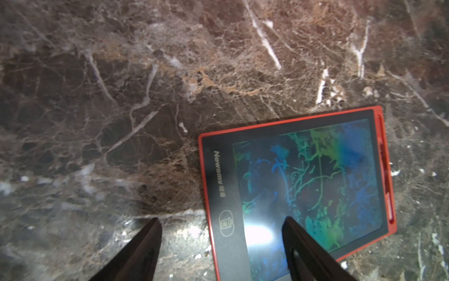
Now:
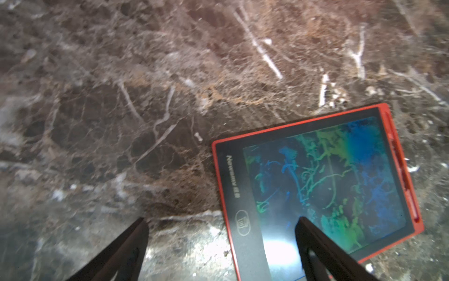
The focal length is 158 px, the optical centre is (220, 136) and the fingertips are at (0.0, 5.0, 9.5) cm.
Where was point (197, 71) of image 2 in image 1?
[185, 49]
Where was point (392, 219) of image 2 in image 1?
[371, 220]
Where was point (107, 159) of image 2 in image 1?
[69, 147]
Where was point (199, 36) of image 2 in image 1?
[190, 7]
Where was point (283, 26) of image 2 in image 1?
[288, 8]
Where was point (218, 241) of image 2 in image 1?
[199, 241]
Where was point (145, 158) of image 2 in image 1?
[118, 148]
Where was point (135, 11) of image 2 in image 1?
out of view
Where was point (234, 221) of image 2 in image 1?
[217, 222]
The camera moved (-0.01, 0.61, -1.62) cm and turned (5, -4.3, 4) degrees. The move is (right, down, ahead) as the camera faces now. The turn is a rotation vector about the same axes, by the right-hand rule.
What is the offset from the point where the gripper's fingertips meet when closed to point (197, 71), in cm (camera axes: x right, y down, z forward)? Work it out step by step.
Same point in image 1: (185, 49)
Lens distortion: small
With the camera's turn undone = (185, 49) rotated by (-5, 4.3, -4) degrees = (193, 69)
Shift in x = 193 - 197 = -4 px, too small to triangulate
Depth ≈ 15.2 cm
Right of the camera ≈ -2.3 cm
Down from the camera ≈ -5.9 cm
From the fingertips = (right, down, depth) - fingertips = (-2.3, -5.9, 15.2) - (0.0, 5.0, 9.5) = (-2.3, -10.9, 5.7) cm
Between the fingers? no
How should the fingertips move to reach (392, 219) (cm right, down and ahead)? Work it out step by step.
Same point in image 1: (371, 220)
Lens distortion: small, but non-square pixels can throw off triangulation
Depth ≈ 17.1 cm
Right of the camera ≈ 18.7 cm
Down from the camera ≈ 8.4 cm
From the fingertips = (right, down, depth) - fingertips = (18.7, 8.4, 17.1) - (0.0, 5.0, 9.5) = (18.7, 3.4, 7.6) cm
Between the fingers? no
